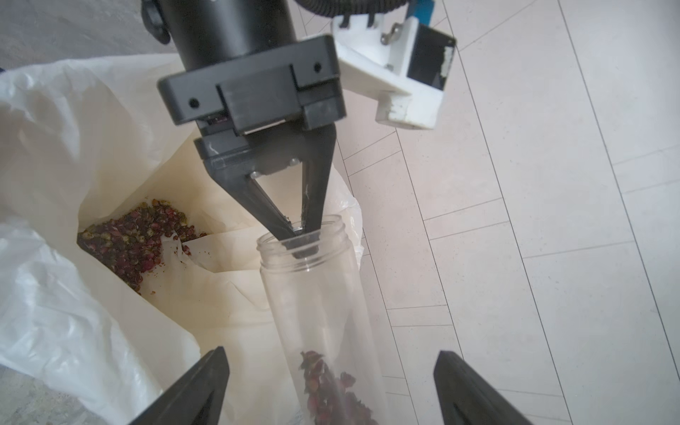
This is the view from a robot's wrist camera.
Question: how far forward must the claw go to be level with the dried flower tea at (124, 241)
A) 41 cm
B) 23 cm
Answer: B

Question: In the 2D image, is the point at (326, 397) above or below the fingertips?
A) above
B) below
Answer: B

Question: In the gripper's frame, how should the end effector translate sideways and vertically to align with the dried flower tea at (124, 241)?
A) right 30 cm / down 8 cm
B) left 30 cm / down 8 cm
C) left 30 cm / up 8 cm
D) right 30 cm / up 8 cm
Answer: B

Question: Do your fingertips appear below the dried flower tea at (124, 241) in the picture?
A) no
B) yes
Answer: B

